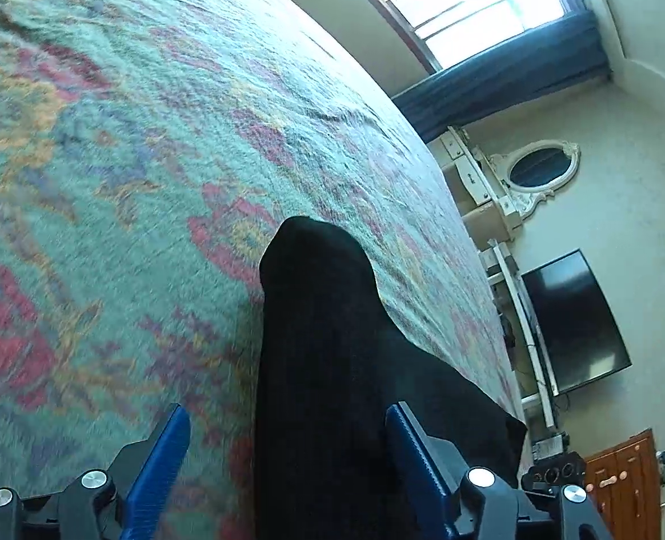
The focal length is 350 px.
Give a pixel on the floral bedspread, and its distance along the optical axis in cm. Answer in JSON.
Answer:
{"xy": [29, 222], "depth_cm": 9.5}

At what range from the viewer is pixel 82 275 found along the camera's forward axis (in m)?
0.107

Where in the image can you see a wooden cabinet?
(629, 497)

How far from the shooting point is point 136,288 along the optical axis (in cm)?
12.5

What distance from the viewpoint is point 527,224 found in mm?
2503

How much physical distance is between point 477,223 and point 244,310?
99.44 inches

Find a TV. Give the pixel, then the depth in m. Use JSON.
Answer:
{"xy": [572, 319], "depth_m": 1.750}

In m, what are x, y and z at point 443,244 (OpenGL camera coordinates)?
(0.236, 0.058, -0.726)

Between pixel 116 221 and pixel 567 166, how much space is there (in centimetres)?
326.1

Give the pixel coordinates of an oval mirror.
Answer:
[538, 165]

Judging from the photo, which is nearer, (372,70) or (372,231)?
(372,231)

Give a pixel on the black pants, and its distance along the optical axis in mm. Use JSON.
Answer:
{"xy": [320, 394], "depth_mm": 126}

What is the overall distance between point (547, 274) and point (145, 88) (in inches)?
94.85

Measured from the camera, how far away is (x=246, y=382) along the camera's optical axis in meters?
0.149

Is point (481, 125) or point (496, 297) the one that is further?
point (481, 125)

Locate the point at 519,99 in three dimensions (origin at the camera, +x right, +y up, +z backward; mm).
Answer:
(1800, 1666, -2728)

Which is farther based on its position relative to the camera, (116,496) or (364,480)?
(364,480)

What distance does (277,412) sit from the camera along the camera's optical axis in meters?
0.122

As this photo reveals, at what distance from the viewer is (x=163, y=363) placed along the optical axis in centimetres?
12.0

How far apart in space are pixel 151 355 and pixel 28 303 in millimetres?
52

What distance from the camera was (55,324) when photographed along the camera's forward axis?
0.296 feet

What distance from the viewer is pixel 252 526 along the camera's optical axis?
112 millimetres
